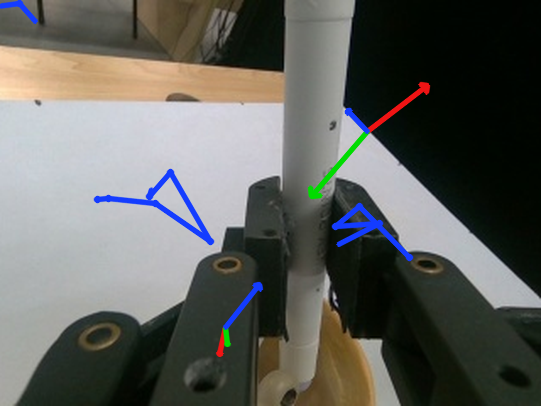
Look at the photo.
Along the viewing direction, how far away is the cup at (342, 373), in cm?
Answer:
14.0 cm
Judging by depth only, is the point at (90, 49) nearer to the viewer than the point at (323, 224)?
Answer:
no
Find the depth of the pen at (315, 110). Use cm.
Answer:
8.6 cm
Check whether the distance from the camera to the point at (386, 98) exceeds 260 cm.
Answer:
no
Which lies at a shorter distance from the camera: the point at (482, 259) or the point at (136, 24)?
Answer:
the point at (482, 259)
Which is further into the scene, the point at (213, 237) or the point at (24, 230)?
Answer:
the point at (213, 237)
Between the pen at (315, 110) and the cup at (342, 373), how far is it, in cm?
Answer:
10.3 cm
